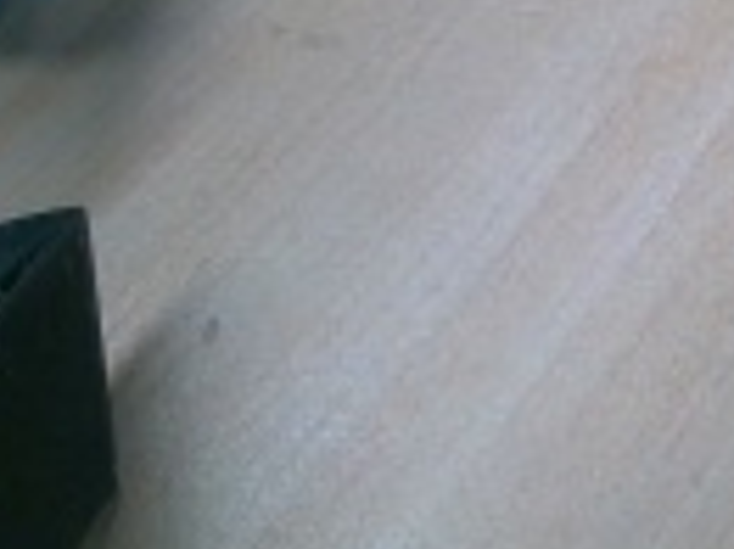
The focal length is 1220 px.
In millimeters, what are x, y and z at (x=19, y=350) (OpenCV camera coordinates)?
(-21, 5, 79)

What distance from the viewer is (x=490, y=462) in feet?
0.341

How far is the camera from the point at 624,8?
0.122 meters

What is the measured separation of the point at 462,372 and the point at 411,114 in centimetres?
2.7

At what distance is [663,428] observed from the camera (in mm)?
104

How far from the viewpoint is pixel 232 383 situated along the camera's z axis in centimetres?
10.9

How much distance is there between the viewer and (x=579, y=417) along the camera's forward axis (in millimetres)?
105

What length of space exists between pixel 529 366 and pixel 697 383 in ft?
0.049

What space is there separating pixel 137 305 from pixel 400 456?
2.8 cm

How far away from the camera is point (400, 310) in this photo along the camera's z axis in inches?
4.34

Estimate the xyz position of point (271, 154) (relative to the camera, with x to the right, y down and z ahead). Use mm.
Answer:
(-9, -12, 118)

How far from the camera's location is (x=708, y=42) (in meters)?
0.120

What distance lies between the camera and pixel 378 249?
113 mm

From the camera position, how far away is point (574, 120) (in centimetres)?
11.7

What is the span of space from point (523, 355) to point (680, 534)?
0.066 ft

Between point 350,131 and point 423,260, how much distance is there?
0.016 meters

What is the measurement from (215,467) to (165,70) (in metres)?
0.041

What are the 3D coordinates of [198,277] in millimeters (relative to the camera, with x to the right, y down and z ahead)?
(-15, 0, 113)
